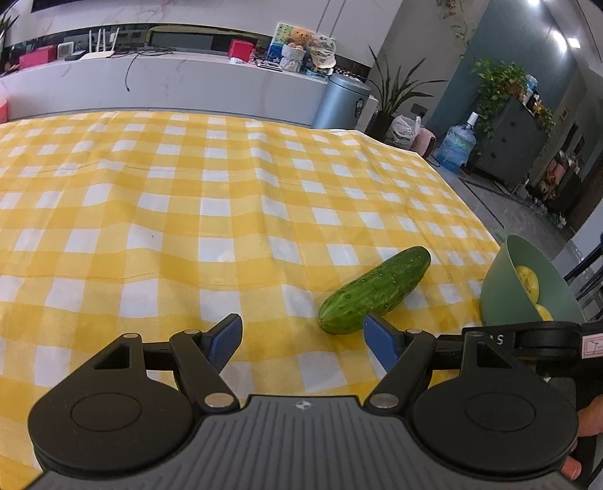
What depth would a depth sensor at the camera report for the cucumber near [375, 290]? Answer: 0.21 meters, roughly.
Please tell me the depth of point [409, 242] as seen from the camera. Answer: It's roughly 0.33 meters from the lens.
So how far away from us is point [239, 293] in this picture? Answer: About 0.20 meters from the camera.
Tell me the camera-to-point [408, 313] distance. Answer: Looks like 0.24 meters.
